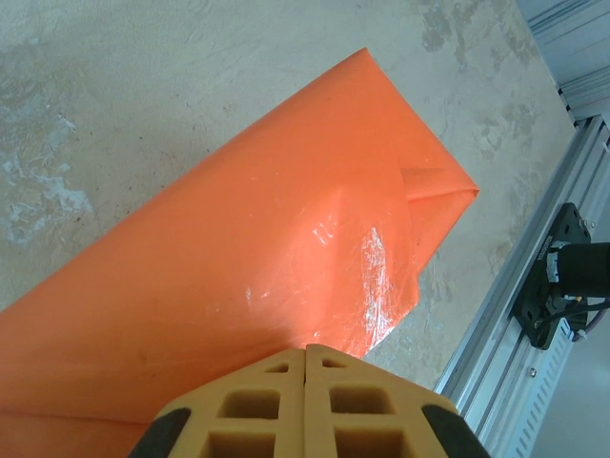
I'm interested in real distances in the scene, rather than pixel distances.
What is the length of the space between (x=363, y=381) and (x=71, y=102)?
223 mm

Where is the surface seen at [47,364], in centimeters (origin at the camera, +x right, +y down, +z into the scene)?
(-4.9, 2.7, 7.1)

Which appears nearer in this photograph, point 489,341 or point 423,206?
point 423,206

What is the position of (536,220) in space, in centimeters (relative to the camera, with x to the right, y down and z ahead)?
(29.1, -0.7, 45.6)

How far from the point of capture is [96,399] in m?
0.074

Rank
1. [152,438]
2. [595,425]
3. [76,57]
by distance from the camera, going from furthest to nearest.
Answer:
[595,425] > [76,57] > [152,438]

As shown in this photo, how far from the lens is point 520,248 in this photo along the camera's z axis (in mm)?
432

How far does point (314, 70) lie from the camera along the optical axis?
0.303 m

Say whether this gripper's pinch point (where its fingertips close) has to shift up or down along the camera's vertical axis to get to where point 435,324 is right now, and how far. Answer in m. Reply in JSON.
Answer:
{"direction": "down", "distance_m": 0.057}

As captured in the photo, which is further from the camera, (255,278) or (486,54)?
(486,54)

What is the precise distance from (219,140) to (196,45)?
6.7 centimetres

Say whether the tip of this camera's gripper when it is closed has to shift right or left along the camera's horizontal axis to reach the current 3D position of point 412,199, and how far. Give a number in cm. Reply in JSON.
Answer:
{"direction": "right", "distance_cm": 3.4}

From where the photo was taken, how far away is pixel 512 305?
16.13 inches

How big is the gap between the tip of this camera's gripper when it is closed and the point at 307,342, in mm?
5

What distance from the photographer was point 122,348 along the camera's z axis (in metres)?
0.076

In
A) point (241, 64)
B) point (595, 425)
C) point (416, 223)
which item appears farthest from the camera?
point (595, 425)

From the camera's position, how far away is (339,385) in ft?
0.233

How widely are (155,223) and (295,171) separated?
0.122 ft

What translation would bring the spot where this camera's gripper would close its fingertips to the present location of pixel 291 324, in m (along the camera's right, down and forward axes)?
(-0.003, -0.010, -0.002)

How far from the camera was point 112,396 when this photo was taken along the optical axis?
75 mm

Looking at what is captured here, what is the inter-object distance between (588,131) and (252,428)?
709 mm

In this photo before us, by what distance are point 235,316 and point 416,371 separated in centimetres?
28.7

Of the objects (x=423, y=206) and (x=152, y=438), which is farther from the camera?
(x=423, y=206)

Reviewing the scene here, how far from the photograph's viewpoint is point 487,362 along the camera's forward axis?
1.236 feet

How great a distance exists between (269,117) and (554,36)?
0.654 meters

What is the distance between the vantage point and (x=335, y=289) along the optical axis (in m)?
0.098

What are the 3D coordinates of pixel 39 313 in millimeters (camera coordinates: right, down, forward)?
(-52, 17, 73)
